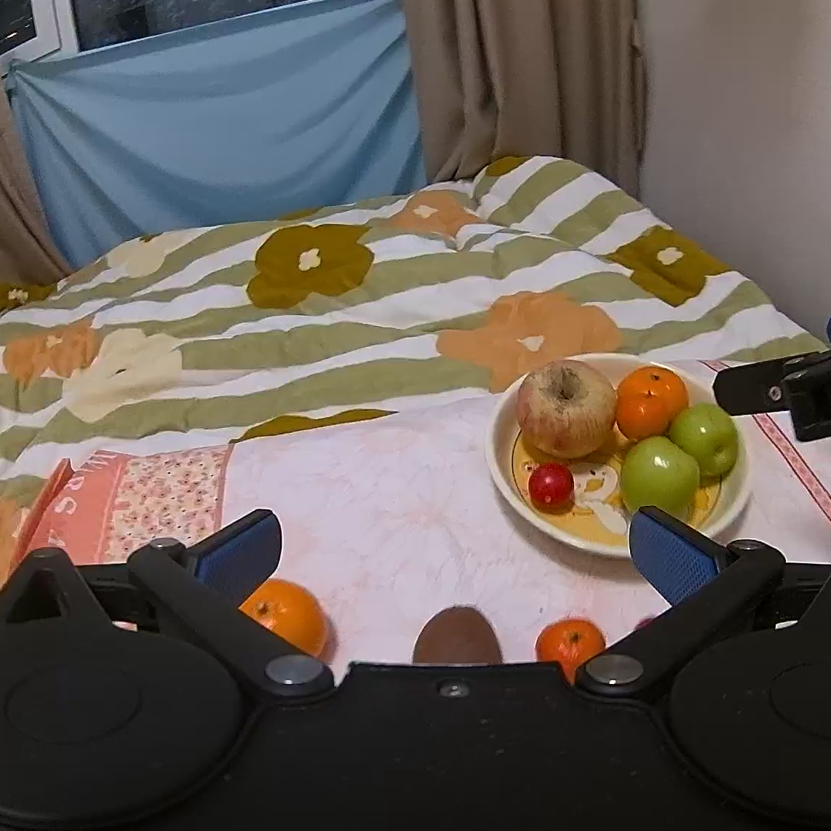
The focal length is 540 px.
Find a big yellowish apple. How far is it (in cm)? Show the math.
Pixel: (567, 406)
Edges: (566, 360), (566, 461)
Size in the image = 461 − 360 = 101 px
Actual size ≈ 7.2 cm
Depth = focal length × actual size ÷ size in the image = 540 × 7.2 ÷ 101 = 38.5 cm
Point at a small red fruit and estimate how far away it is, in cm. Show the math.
Pixel: (550, 486)
Edges: (528, 485), (573, 485)
Size in the image = 573 − 528 = 45 px
Actual size ≈ 3.1 cm
Depth = focal length × actual size ÷ size in the image = 540 × 3.1 ÷ 45 = 37.2 cm
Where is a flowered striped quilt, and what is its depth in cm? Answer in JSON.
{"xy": [319, 293], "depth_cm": 94.6}
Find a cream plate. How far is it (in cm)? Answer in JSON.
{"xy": [734, 504], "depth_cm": 32.0}
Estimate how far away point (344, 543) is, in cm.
36.4
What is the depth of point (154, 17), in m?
1.049
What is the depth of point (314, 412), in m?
0.749
